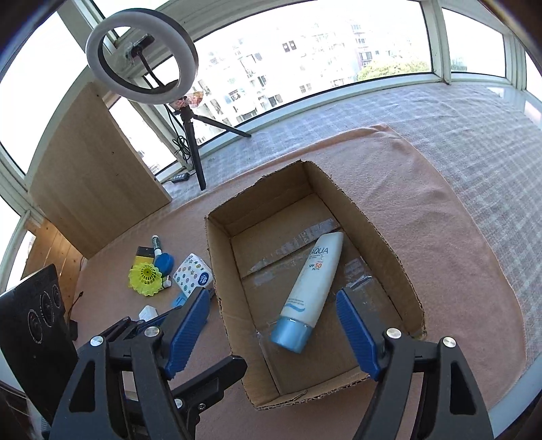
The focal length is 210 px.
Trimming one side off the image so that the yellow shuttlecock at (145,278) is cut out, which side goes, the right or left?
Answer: Left.
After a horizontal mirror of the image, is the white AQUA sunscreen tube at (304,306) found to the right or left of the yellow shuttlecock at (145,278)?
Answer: Left.
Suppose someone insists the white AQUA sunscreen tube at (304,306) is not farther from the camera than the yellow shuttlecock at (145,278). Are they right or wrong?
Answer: Right.
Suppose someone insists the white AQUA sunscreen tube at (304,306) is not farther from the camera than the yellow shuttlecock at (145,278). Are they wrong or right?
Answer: Right.
